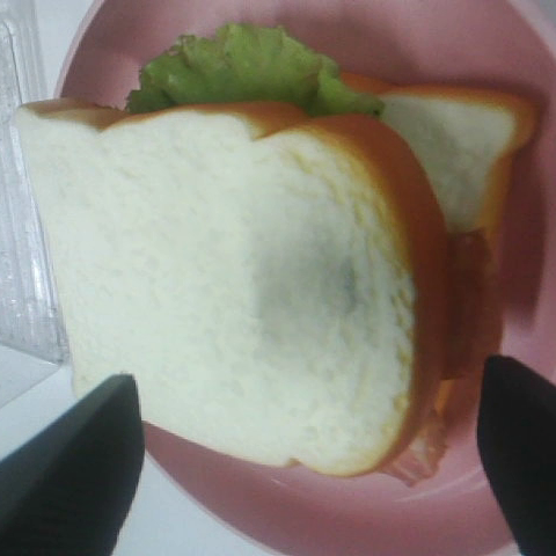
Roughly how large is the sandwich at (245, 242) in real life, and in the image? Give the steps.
Physical span: about 13.9 cm
Edge pixels: (39, 208), (495, 283)
Span in pixels = sqrt((495 - 39)^2 + (283 - 208)^2) = 462 px
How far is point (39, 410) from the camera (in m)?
0.332
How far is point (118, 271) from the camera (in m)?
0.177
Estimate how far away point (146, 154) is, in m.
0.156
